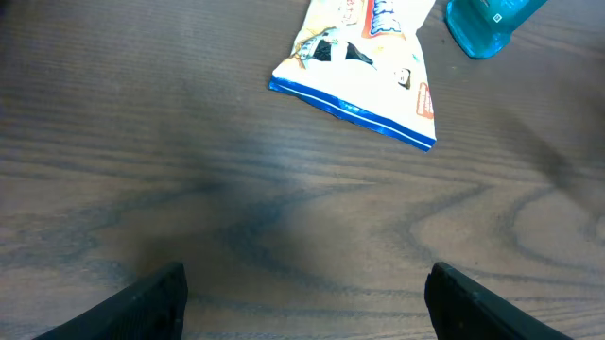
Question: Does reaching the bottle @ (482, 20) mean moving the hand left or right?
A: left
B: right
Answer: B

Question: what's the forward distance to the bottle @ (482, 20) from the fingertips along the gripper's axis
A: 175 millimetres
B: 626 millimetres
C: 267 millimetres
D: 409 millimetres
Answer: C

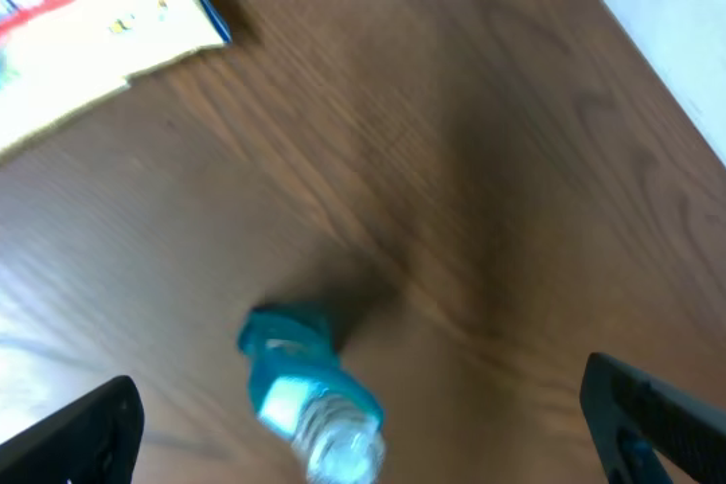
Question: Does reaching the mouthwash bottle @ (319, 410) mean moving the hand left or right?
A: right
B: left
Answer: B

Question: what's the forward distance to the mouthwash bottle @ (319, 410) from the fingertips along the gripper's axis
A: 202 millimetres
B: 338 millimetres
C: 121 millimetres
D: 72 millimetres
Answer: D

